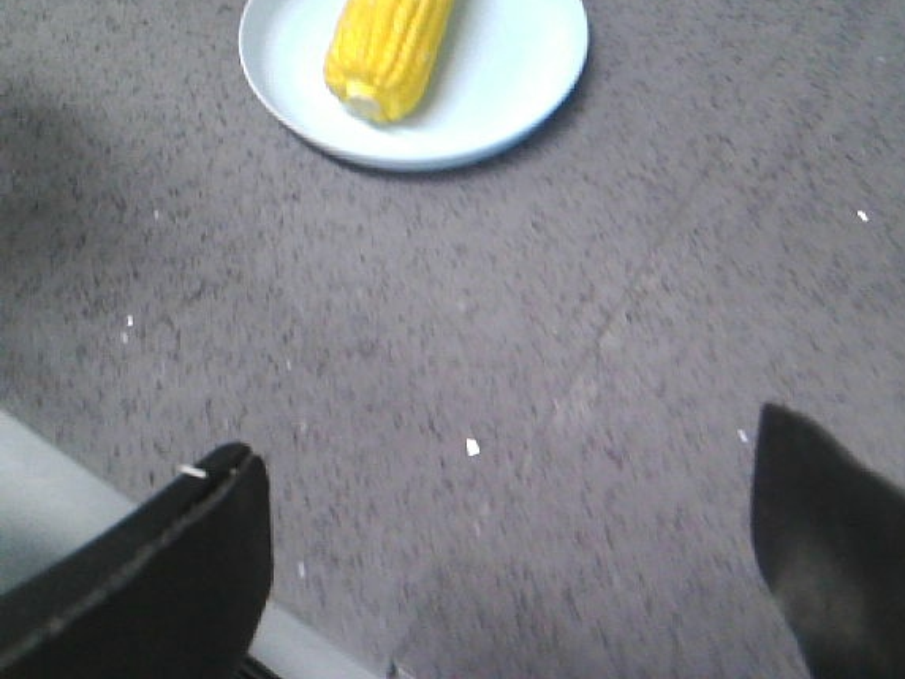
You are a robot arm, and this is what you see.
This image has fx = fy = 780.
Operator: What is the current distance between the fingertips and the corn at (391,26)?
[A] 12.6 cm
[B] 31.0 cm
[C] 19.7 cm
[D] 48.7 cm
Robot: [B]
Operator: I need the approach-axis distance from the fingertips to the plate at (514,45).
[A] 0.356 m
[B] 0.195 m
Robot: [A]
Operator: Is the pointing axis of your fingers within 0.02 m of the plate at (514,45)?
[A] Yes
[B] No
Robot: [B]
